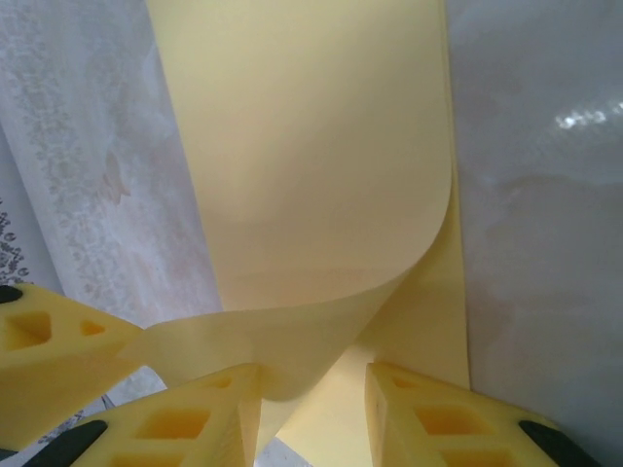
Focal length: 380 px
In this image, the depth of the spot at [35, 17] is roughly 9.2 inches.
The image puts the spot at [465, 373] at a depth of 2.9 inches.
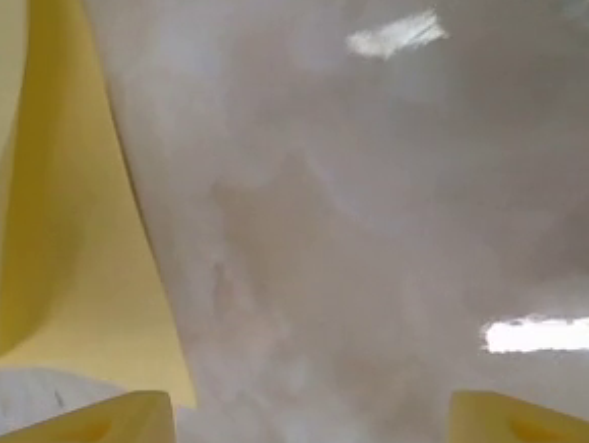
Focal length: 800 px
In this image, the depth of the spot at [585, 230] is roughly 4.1 inches.
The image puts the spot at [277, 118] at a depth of 5.4 inches.
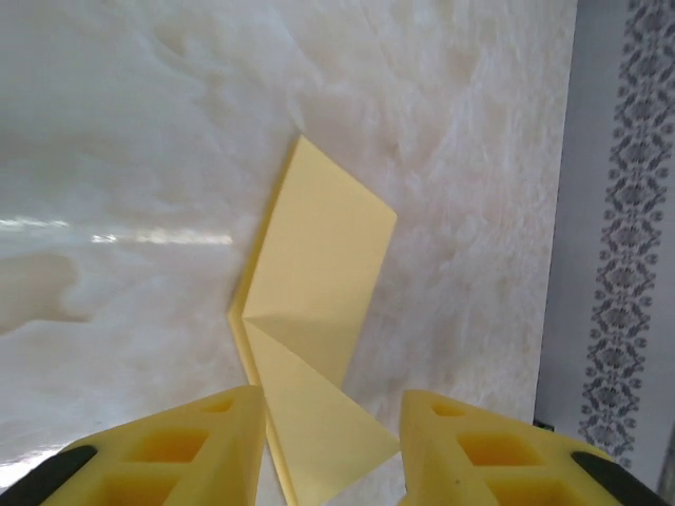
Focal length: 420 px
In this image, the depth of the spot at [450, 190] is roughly 13.2 inches.
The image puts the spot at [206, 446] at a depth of 2.6 inches.
